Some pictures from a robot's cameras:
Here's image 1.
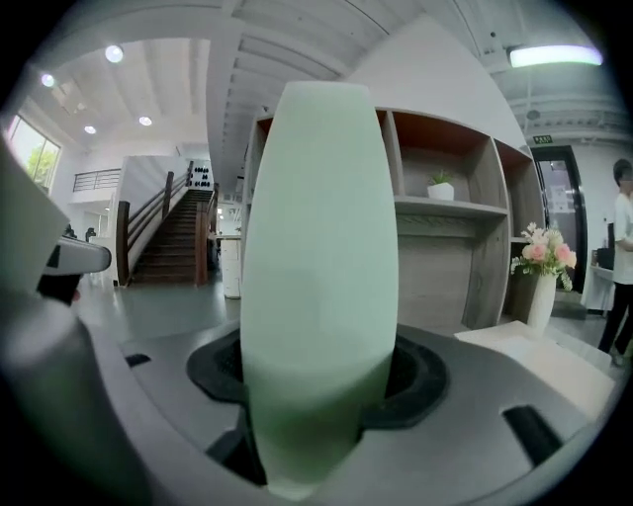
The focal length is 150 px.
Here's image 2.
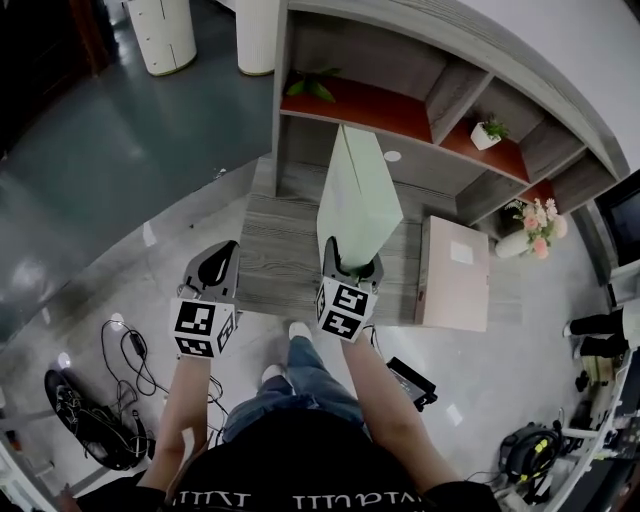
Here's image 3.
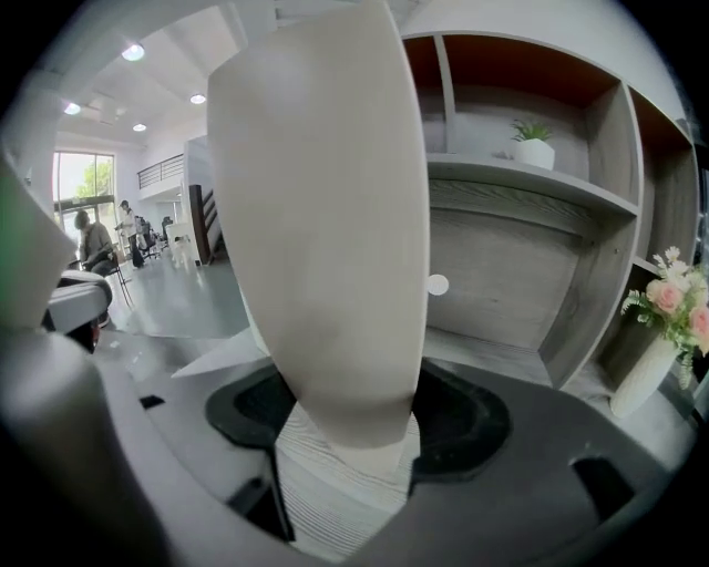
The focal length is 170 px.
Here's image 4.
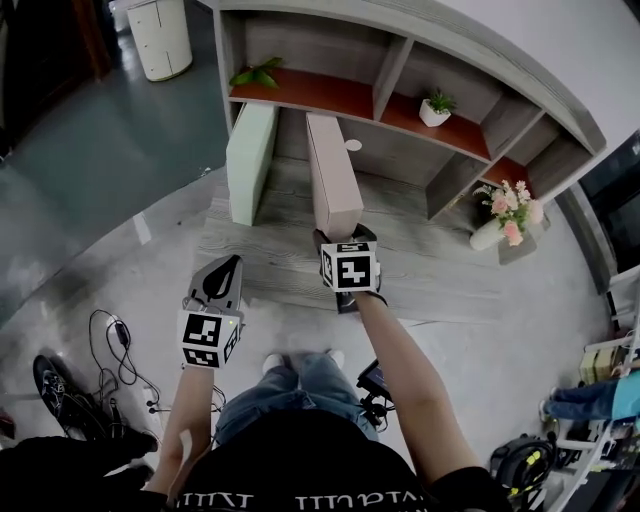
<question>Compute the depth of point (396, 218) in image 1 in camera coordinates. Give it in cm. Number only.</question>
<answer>35.2</answer>
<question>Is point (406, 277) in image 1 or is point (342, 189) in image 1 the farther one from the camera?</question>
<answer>point (406, 277) in image 1</answer>
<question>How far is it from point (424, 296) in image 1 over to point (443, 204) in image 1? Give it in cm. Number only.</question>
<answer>26.9</answer>
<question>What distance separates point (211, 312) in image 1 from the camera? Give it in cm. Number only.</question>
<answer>122.9</answer>
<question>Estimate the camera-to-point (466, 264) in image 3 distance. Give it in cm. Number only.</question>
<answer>30.3</answer>
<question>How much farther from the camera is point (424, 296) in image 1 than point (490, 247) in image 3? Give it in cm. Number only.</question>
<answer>9.2</answer>
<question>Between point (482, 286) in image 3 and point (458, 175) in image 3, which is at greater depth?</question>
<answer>point (482, 286) in image 3</answer>
